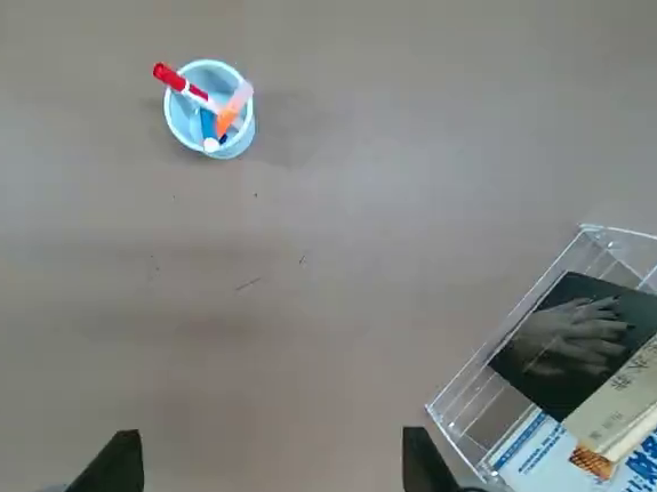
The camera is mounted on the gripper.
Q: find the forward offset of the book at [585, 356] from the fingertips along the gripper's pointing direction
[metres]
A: Along the gripper's pointing direction, the book at [585, 356] lies ahead of the fingertips by 0.305 m.
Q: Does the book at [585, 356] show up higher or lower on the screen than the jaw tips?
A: The book at [585, 356] is higher in the shot.
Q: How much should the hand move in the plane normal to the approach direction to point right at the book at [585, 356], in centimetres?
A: To center the book at [585, 356] on the tool axis, the gripper moves 30.9 cm right and 6.7 cm down.
